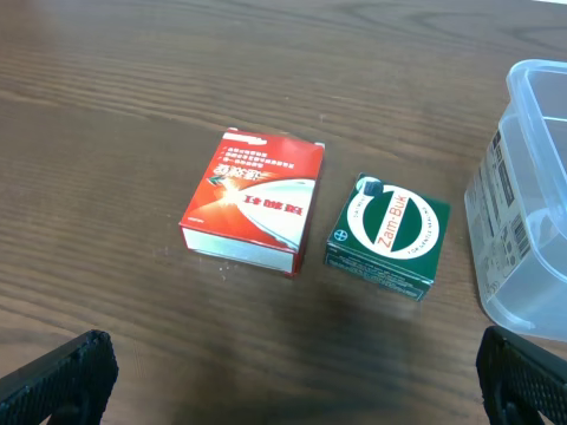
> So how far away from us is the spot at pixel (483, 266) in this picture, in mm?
Maybe 223 mm.
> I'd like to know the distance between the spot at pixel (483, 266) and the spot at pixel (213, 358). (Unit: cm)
roughly 16.3 cm
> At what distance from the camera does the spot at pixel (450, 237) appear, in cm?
Around 25.8 cm.
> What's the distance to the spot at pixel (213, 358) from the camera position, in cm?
20.4 cm.
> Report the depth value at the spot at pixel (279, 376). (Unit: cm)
The spot at pixel (279, 376) sits about 20.0 cm away.
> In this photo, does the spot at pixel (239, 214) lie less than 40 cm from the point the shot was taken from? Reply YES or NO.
YES
